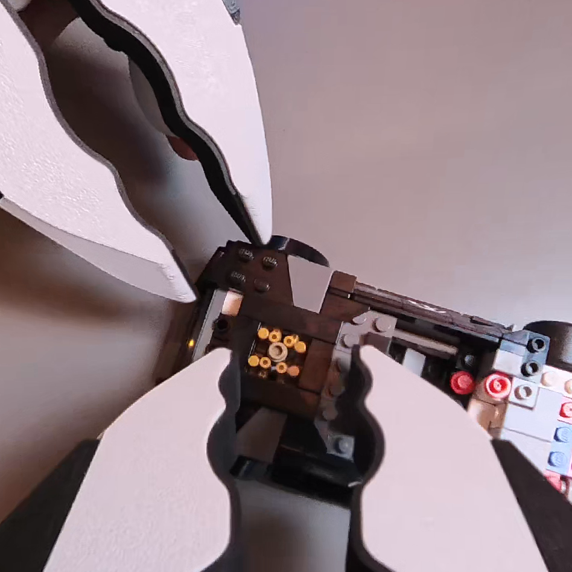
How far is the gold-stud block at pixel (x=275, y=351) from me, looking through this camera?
5.8 inches
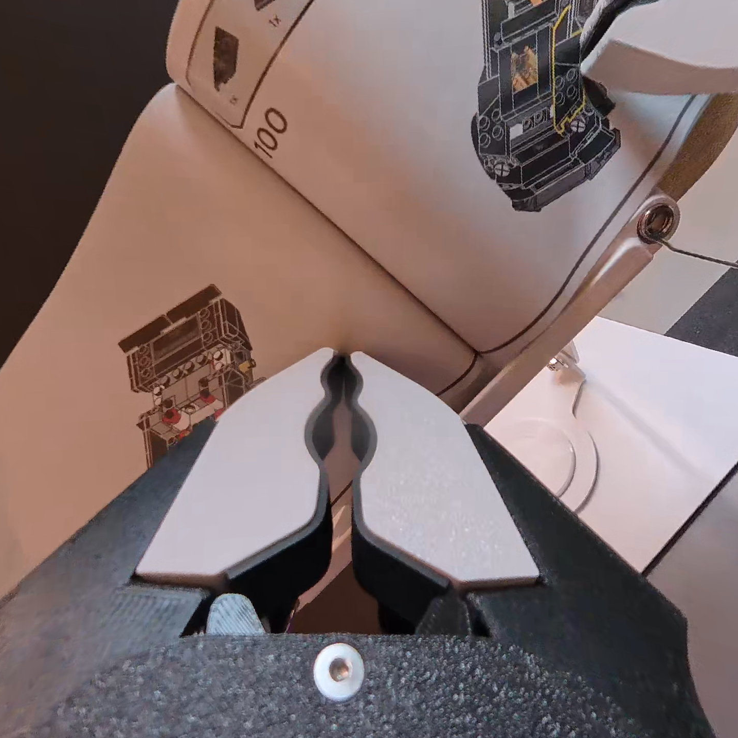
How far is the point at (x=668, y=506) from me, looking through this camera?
8.9 inches
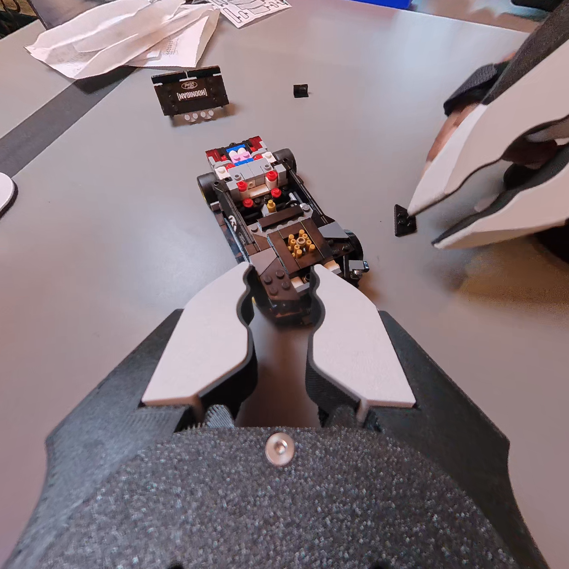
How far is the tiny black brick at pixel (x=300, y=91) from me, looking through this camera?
10.4 inches
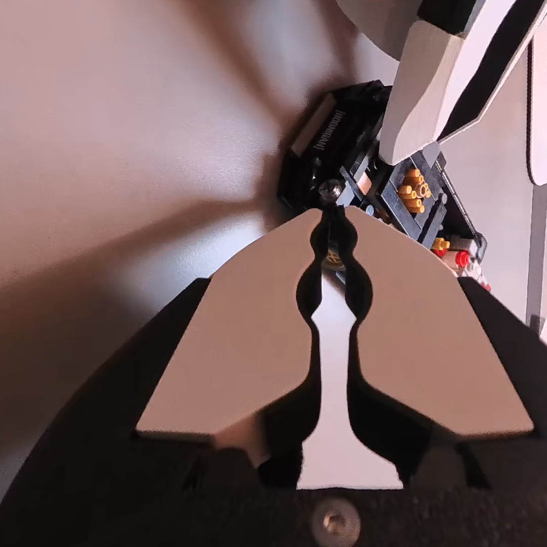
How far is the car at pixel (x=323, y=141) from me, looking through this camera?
5.9 inches
